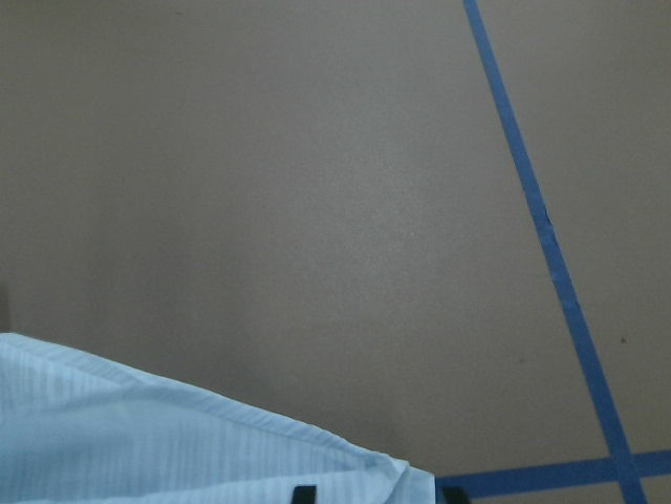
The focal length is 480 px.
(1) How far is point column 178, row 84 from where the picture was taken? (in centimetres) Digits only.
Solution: 31.6
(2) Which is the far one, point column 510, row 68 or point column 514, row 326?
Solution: point column 510, row 68
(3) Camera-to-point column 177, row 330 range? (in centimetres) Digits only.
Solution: 24.1
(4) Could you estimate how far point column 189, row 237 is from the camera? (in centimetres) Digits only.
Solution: 26.5
